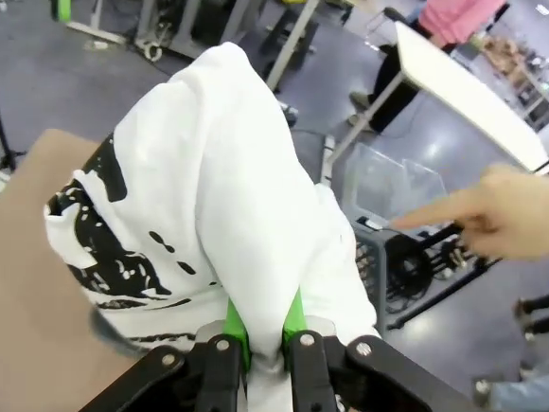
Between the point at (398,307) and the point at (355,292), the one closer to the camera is the point at (355,292).
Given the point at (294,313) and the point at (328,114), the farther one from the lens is the point at (328,114).
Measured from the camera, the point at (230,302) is 0.4 feet away.
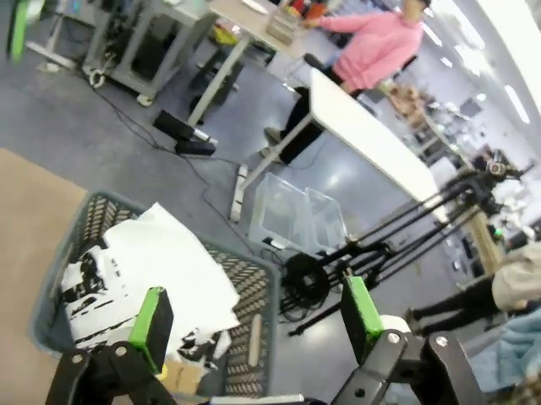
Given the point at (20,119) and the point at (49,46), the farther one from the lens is the point at (49,46).
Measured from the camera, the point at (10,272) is 1.1 feet away.
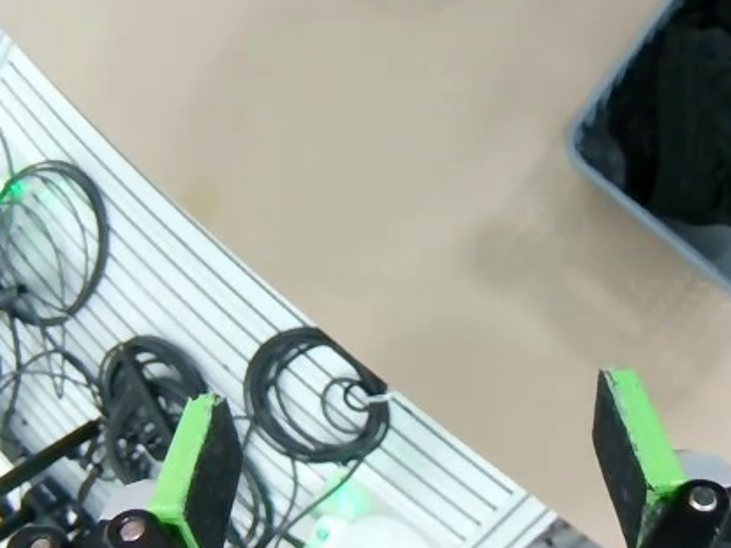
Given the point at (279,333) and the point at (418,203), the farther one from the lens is the point at (279,333).
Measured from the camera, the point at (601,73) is 1.6 feet away.
